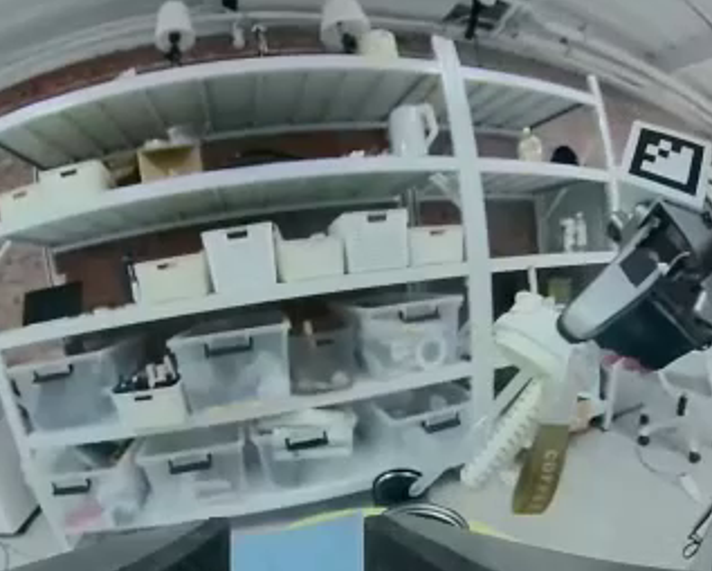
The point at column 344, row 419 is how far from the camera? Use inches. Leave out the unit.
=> 51.9
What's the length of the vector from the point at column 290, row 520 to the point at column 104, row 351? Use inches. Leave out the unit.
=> 42.9
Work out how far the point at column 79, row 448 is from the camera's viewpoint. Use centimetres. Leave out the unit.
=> 120.2
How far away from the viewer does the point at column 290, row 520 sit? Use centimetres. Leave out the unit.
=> 127.8
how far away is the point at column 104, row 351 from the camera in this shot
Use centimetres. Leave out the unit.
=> 102.7
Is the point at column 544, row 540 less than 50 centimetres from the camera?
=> No
